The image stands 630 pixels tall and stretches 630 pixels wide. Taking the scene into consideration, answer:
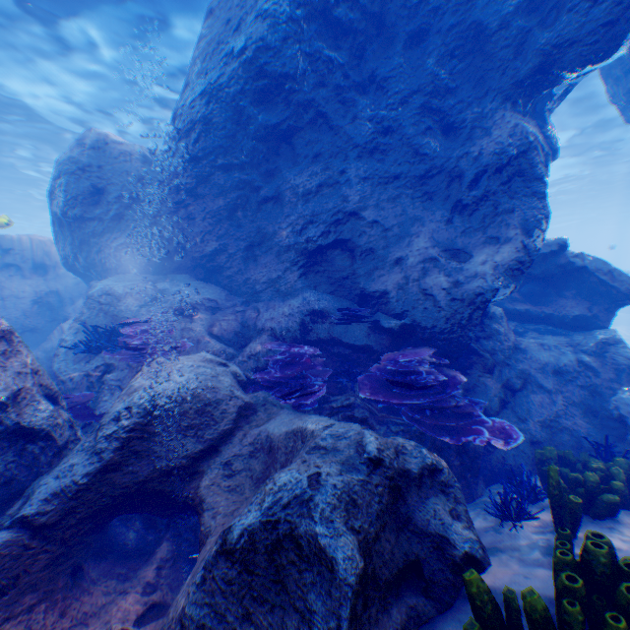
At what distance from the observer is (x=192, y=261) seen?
7957 mm

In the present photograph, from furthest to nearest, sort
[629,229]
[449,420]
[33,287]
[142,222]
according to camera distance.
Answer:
[629,229] > [33,287] > [142,222] > [449,420]

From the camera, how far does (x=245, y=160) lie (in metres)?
7.14

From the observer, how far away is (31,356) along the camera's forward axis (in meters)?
4.21

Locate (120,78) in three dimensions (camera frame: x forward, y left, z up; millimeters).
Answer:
(12289, 7585, 9236)

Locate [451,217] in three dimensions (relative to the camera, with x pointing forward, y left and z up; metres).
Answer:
(6.72, -2.91, 2.09)

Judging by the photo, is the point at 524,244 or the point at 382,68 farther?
the point at 382,68

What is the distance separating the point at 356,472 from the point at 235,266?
6.06 m

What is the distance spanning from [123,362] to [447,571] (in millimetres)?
5755

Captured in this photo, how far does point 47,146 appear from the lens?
1762cm

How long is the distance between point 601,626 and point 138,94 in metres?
18.6

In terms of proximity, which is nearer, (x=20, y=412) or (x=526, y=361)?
(x=20, y=412)

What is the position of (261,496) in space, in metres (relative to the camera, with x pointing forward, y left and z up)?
(2.62, 0.45, -1.51)

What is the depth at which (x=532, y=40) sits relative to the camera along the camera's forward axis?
580cm

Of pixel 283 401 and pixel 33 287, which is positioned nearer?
pixel 283 401

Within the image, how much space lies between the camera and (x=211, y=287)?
7.91m

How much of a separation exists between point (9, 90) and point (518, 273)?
1943cm

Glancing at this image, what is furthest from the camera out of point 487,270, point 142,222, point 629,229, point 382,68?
point 629,229

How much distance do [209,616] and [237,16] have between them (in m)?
9.43

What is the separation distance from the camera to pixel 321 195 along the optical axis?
6.97 meters

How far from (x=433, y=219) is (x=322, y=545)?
21.0 feet

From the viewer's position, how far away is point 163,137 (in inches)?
674

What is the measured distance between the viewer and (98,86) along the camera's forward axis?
12.7 meters
